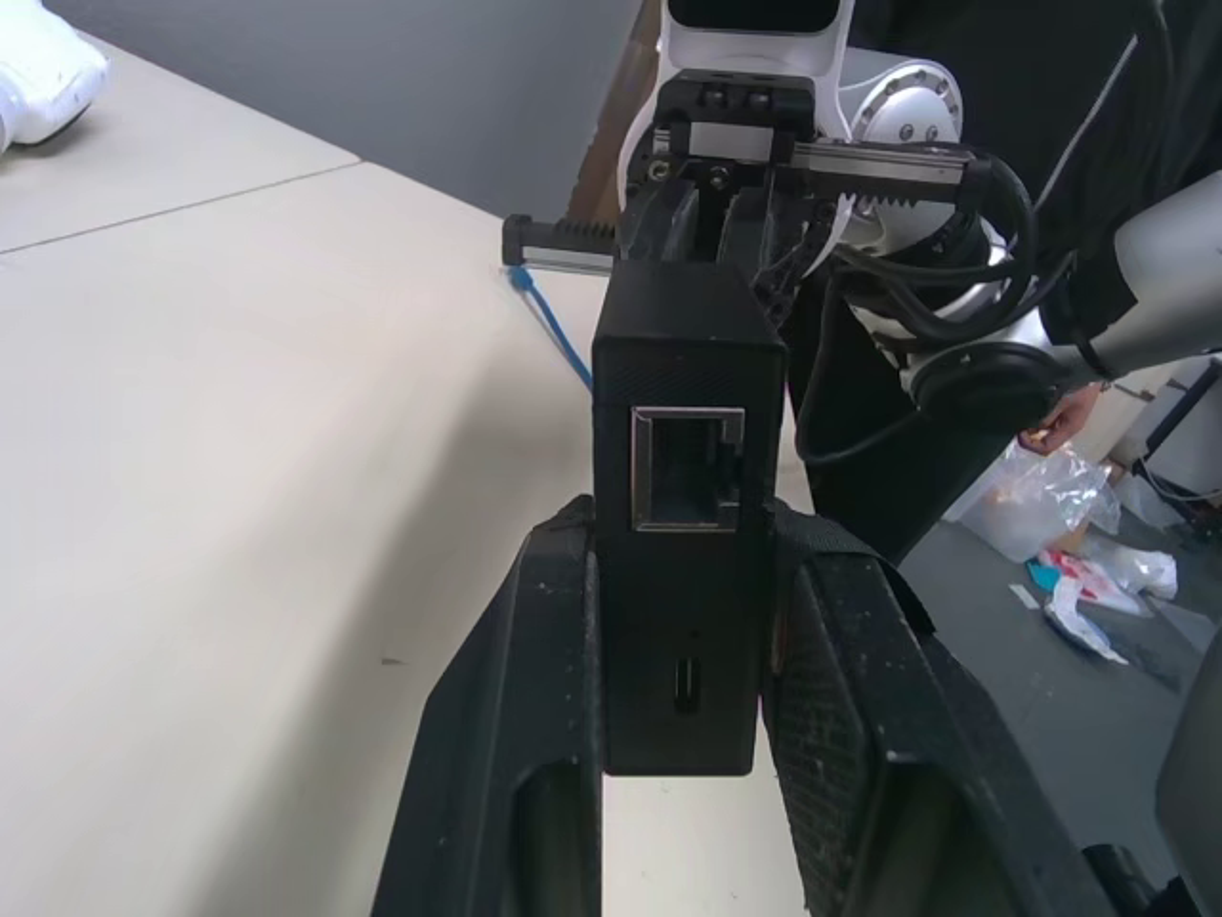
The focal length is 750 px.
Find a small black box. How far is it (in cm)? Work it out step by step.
Pixel: (690, 354)
Opposite edges: (596, 518), (770, 518)
Size in the image = 770 − 596 = 174 px
Physical size ≈ 1.9 cm
Depth = focal length × physical size ÷ size in the image = 750 × 1.9 ÷ 174 = 8.2 cm
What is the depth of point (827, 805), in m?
0.067
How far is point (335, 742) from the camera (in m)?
0.195
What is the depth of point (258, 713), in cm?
19.2
